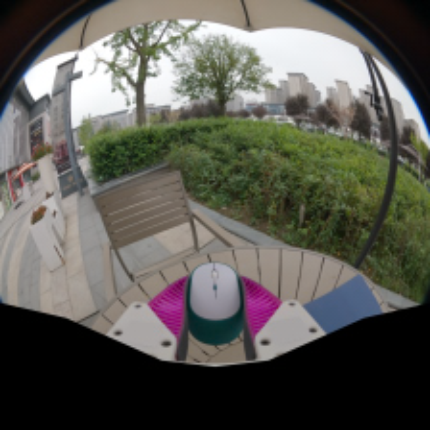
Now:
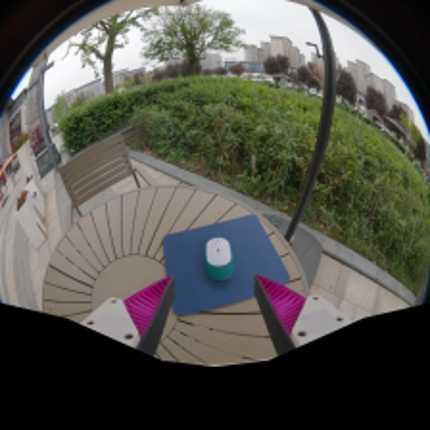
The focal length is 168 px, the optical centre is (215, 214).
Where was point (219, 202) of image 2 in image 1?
[329, 265]
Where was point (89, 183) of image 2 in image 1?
[135, 223]
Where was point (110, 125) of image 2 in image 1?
[143, 159]
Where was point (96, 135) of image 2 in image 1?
[128, 167]
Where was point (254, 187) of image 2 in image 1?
[302, 238]
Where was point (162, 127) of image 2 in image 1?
[204, 169]
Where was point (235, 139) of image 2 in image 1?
[283, 187]
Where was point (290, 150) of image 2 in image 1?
[340, 200]
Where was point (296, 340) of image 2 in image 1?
on the gripper
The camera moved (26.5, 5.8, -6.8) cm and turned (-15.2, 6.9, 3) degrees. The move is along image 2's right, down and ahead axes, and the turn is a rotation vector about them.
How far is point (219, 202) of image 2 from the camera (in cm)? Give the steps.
Same point in image 1: (329, 265)
Lens distortion: too large to triangulate
Depth ≈ 50.2 cm
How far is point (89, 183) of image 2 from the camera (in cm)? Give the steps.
Same point in image 1: (135, 223)
Lens distortion: too large to triangulate
Depth ≈ 79.0 cm
